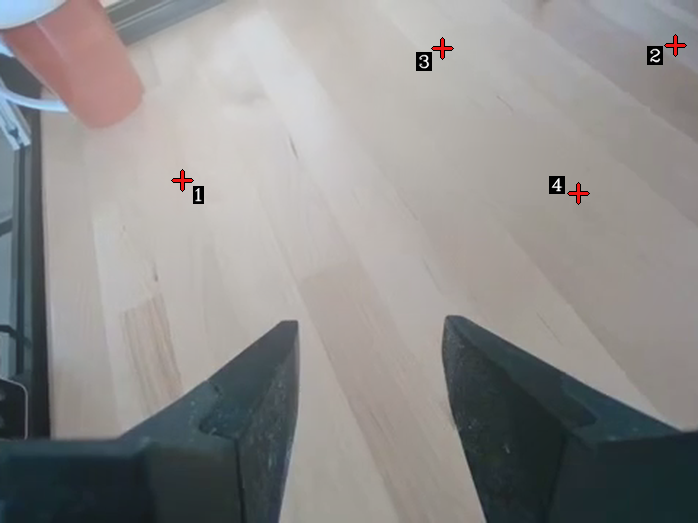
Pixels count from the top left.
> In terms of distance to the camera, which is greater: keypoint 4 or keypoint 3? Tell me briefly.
I'd go with keypoint 3.
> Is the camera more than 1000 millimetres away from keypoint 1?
No.
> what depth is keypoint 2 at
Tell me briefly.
380 millimetres from the camera.
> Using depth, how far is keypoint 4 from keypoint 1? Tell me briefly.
~314 millimetres
